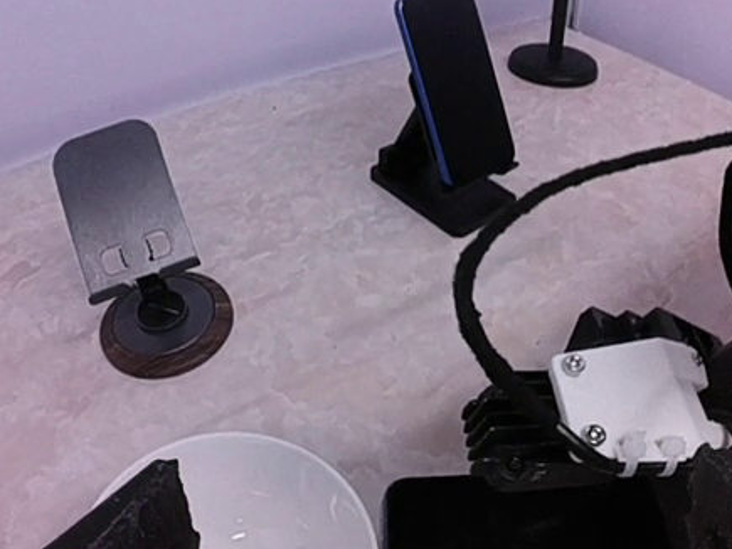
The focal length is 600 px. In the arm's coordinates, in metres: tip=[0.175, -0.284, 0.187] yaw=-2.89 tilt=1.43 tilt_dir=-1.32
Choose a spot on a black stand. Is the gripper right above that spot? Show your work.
Black stand: at (406, 170)
Where the gripper would land: below the image
Offset right in the image ≈ -0.018 m
Offset up in the image ≈ 0.386 m
Image right, in the arm's axes = (cos(yaw), sin(yaw)) = (cos(-2.89), sin(-2.89)) = (-0.969, -0.249)
Image up, in the arm's axes = (-sin(yaw), cos(yaw)) = (0.249, -0.969)
Move = offset right * image right + offset up * image up = -0.018 * (-0.969, -0.249) + 0.386 * (0.249, -0.969) = (0.114, -0.370) m
Goal = tip + move = (0.175, -0.284) + (0.114, -0.370) = (0.289, -0.654) m
Distance to move = sqrt(0.114^2 + (-0.370)^2) = 0.387 m
Lined up (within 0.02 m)? 0.387 >= 0.02, so no
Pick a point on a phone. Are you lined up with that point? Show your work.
Phone: at (466, 123)
Where the gripper would land: below the image
Offset right in the image ≈ 0.028 m
Offset up in the image ≈ 0.342 m
Image right, in the arm's axes = (cos(yaw), sin(yaw)) = (cos(-2.89), sin(-2.89)) = (-0.969, -0.249)
Image up, in the arm's axes = (-sin(yaw), cos(yaw)) = (0.249, -0.969)
Move = offset right * image right + offset up * image up = 0.028 * (-0.969, -0.249) + 0.342 * (0.249, -0.969) = (0.058, -0.338) m
Goal = tip + move = (0.175, -0.284) + (0.058, -0.338) = (0.233, -0.622) m
Distance to move = sqrt(0.058^2 + (-0.338)^2) = 0.343 m
Lined up (within 0.02 m)? 0.343 >= 0.02, so no
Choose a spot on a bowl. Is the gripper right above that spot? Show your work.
Bowl: at (283, 524)
Where the gripper would land: below the image
Offset right in the image ≈ -0.059 m
Offset up in the image ≈ 0.055 m
Image right, in the arm's axes = (cos(yaw), sin(yaw)) = (cos(-2.89), sin(-2.89)) = (-0.969, -0.249)
Image up, in the arm's axes = (-sin(yaw), cos(yaw)) = (0.249, -0.969)
Move = offset right * image right + offset up * image up = -0.059 * (-0.969, -0.249) + 0.055 * (0.249, -0.969) = (0.071, -0.039) m
Goal = tip + move = (0.175, -0.284) + (0.071, -0.039) = (0.246, -0.323) m
Distance to move = sqrt(0.071^2 + (-0.039)^2) = 0.081 m
Lined up (within 0.02 m)? 0.081 >= 0.02, so no
